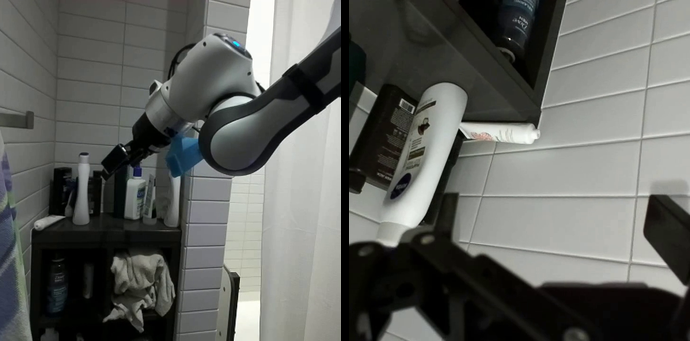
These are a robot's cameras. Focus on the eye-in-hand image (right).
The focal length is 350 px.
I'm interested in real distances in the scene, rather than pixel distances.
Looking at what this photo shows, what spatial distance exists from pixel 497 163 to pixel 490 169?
1.4 centimetres

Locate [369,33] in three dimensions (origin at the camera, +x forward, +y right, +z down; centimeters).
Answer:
(39.3, -17.5, -16.0)

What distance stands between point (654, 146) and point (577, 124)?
116 millimetres

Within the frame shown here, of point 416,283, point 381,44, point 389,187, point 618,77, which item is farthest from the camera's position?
point 618,77

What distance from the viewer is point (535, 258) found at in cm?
45.2

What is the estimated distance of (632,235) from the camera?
15.83 inches

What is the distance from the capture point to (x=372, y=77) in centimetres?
47.7

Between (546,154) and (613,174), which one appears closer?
(613,174)

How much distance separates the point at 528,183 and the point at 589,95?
0.157m

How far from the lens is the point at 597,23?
580 millimetres

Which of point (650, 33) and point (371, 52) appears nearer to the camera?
point (371, 52)

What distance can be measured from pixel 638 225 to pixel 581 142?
5.68 inches

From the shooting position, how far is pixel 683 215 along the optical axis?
14.1 cm

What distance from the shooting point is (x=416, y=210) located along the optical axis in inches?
15.53

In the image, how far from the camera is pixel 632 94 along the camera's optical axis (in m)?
0.486

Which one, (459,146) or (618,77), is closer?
(618,77)

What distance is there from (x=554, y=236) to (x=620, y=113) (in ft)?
0.621

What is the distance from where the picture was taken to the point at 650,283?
14.65 inches

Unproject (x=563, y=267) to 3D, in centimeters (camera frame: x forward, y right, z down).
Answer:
(42.7, 5.3, 11.7)

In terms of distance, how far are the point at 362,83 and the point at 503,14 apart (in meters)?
0.247

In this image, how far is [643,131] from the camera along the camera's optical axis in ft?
1.487

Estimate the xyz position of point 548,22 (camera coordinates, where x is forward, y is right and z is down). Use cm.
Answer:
(59.4, 4.8, -25.0)

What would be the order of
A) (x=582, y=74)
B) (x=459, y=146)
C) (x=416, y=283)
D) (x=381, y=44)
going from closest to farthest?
(x=416, y=283), (x=381, y=44), (x=582, y=74), (x=459, y=146)
